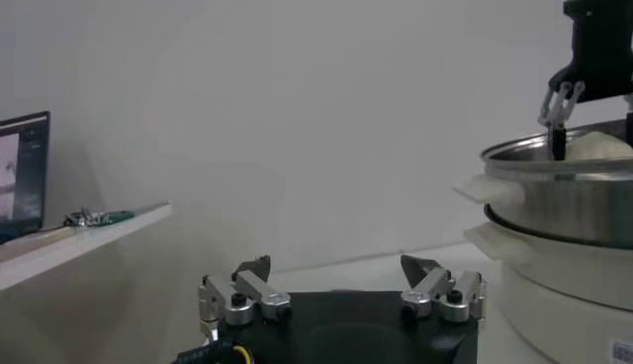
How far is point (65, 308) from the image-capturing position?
2.686 ft

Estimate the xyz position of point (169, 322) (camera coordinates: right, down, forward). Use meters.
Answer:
(-0.371, 0.340, 0.797)

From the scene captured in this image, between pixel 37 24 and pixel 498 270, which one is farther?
pixel 37 24

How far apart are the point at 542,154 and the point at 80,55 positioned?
3.000ft

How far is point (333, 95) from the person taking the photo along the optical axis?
0.67 m

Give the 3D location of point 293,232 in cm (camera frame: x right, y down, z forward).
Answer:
(-5.9, 10.7, 73.0)

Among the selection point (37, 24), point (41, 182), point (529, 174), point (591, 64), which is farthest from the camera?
point (37, 24)

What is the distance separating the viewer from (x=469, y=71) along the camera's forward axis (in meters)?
0.64

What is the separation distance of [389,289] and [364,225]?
170 mm

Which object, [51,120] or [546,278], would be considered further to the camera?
[51,120]

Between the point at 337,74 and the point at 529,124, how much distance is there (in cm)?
39.7

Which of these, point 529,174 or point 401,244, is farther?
point 401,244

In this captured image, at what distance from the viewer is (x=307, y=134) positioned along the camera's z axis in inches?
27.13

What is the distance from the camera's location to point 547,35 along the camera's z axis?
612 mm

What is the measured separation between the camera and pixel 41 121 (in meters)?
0.67

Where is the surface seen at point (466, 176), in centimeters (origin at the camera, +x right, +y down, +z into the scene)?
(30.6, -1.8, 67.4)

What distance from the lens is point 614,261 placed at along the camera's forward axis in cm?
26.2

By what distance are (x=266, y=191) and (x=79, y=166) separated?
45.0 centimetres

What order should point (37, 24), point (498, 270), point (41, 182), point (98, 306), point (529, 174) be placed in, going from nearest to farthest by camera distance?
point (529, 174)
point (498, 270)
point (41, 182)
point (37, 24)
point (98, 306)

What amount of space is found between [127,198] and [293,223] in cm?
39.6

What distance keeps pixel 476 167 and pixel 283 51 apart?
463 mm

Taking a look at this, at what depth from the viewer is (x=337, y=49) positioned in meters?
0.65

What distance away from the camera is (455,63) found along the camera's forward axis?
0.64 metres
